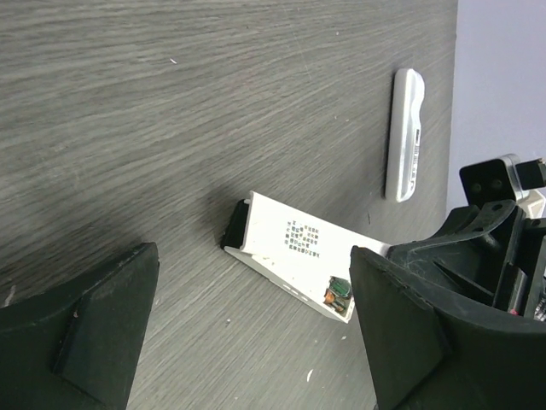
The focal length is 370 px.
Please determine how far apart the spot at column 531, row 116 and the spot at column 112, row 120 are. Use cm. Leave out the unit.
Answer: 66.7
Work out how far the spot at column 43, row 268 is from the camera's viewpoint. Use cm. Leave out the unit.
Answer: 11.7
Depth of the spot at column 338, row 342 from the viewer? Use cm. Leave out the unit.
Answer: 33.7
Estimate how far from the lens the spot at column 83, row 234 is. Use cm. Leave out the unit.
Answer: 12.7
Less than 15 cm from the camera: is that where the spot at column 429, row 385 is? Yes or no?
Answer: Yes.
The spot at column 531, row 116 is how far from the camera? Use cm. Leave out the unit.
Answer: 59.4
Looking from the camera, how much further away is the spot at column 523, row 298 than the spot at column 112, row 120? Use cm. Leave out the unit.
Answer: 11.7
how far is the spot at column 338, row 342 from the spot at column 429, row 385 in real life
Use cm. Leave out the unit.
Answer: 27.0
